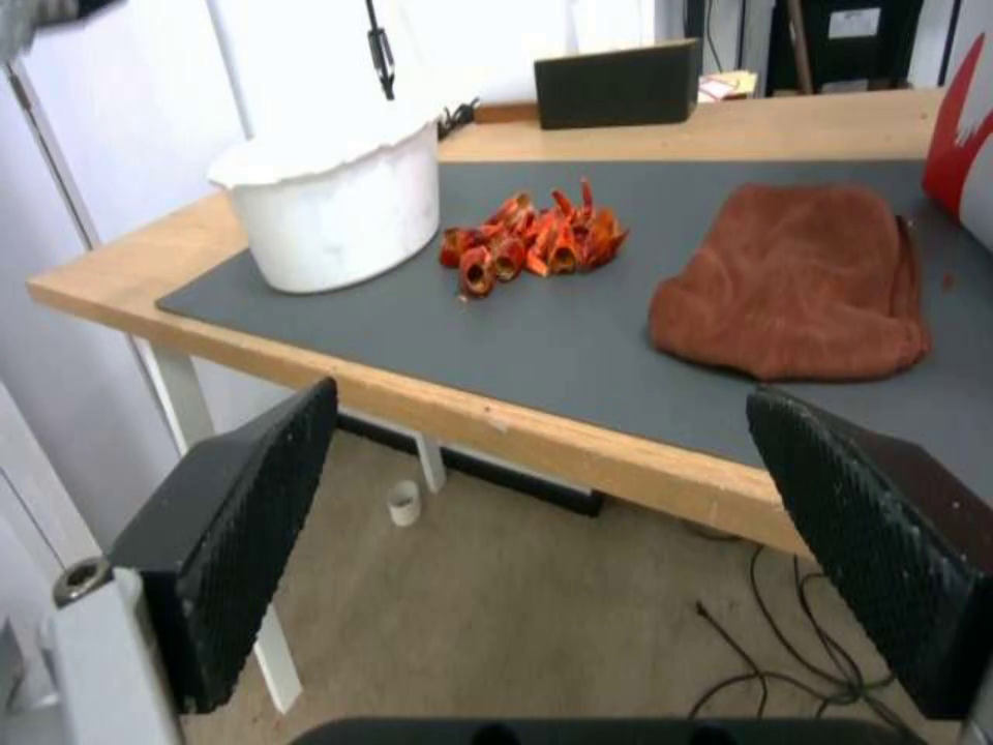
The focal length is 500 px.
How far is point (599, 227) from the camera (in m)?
0.417
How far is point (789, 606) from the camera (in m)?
1.008
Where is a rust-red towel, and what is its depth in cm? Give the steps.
Pixel: (798, 286)
Edge pixels: (662, 282), (920, 282)
Apparent size = 920 - 662 = 258 px
Real size ~ 16.4 cm
Depth = focal length * real size / apparent size = 500 * 16.4 / 258 = 31.8 cm
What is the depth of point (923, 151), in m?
0.487
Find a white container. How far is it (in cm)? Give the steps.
Pixel: (336, 203)
Edge pixels: (243, 226), (437, 176)
Apparent size = sqrt((437 - 243)**2 + (226 - 176)**2) = 200 px
Real size ~ 18.6 cm
Depth = focal length * real size / apparent size = 500 * 18.6 / 200 = 46.5 cm
